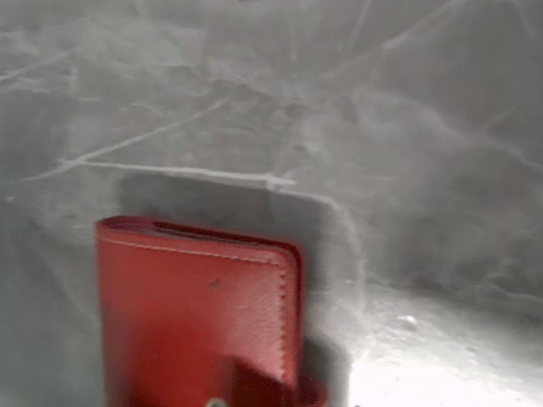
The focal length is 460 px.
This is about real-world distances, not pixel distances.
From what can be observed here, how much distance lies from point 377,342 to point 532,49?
0.280ft

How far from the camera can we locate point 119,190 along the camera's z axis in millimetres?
173

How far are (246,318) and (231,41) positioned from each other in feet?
0.258

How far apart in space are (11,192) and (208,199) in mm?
98

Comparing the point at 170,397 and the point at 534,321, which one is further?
the point at 170,397

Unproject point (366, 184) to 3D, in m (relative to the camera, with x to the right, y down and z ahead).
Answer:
(0.028, -0.005, 0.129)

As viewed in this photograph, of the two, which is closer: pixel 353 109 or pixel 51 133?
pixel 353 109

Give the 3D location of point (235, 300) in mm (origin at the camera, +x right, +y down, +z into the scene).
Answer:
(-9, 27, 136)

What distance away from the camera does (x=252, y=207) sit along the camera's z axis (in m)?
0.148

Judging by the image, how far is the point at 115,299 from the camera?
0.152 metres

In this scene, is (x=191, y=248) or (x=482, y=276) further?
(x=191, y=248)

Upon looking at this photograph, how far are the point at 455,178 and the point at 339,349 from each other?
0.199 ft

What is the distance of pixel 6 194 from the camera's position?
0.668 ft

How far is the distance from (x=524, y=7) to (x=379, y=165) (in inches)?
1.98

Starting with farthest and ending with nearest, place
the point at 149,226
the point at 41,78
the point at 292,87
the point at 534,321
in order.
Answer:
the point at 41,78
the point at 149,226
the point at 292,87
the point at 534,321

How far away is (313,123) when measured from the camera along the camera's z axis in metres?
0.134

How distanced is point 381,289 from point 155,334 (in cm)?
7.2

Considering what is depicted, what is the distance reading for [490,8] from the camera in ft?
0.355

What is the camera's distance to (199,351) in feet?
0.468

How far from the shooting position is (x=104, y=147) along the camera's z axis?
174 mm

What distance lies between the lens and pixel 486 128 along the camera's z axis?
11.2 centimetres

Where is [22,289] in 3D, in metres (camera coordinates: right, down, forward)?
(-0.105, 0.035, 0.208)

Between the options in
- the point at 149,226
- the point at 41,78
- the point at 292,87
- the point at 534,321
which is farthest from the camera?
the point at 41,78
